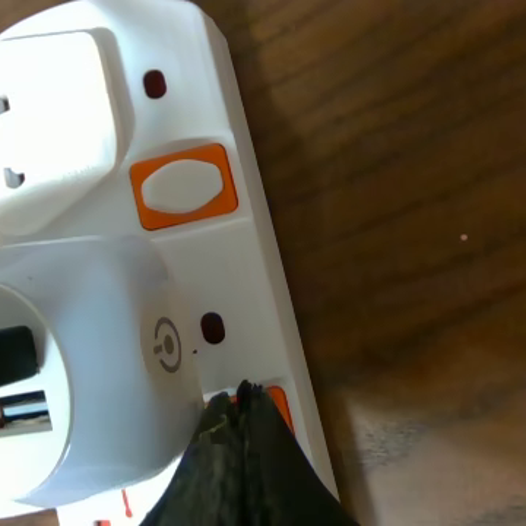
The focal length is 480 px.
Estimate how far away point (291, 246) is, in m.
0.119
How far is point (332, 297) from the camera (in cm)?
11.6
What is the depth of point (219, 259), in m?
0.103
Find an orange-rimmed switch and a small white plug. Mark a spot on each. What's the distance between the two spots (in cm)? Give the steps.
Orange-rimmed switch: pixel (181, 181), depth ≈ 10.4 cm
Small white plug: pixel (31, 116), depth ≈ 11.0 cm
Offset across the image ≈ 3.9 cm
Depth offset = 11.0 - 10.4 = 0.6 cm
Total distance = √(offset across the image² + depth offset²) = √(3.9² + 0.6²) = 3.9 cm
